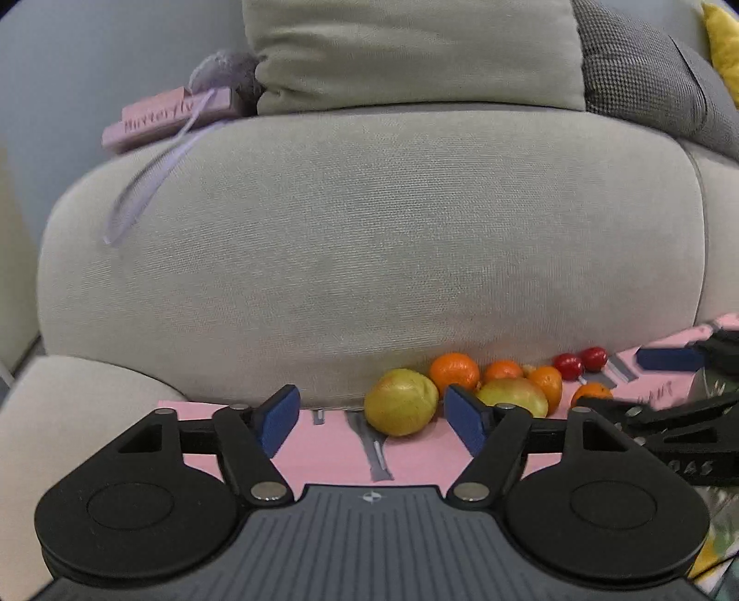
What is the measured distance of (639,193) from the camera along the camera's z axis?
1.014ft

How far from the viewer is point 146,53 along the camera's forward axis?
1.074 feet

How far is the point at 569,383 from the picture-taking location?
0.336 meters

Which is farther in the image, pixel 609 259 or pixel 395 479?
pixel 609 259

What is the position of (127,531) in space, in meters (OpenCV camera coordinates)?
(-0.043, 0.039, 0.040)

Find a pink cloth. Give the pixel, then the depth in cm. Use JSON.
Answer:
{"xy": [323, 444], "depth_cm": 29.0}

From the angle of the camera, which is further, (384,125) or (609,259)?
(609,259)

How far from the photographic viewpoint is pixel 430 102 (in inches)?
12.18

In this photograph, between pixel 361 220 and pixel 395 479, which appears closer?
pixel 395 479

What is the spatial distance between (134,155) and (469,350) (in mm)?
431

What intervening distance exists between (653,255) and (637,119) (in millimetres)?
203

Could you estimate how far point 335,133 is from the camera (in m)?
0.293

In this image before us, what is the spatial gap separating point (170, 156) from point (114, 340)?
0.215 metres

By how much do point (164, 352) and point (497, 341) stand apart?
355 mm

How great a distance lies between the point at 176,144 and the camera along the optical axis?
0.293 metres

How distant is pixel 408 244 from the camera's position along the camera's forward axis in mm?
305

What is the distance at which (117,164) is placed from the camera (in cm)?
29.6

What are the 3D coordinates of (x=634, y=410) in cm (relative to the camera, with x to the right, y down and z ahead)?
(12.8, 4.9, 12.7)
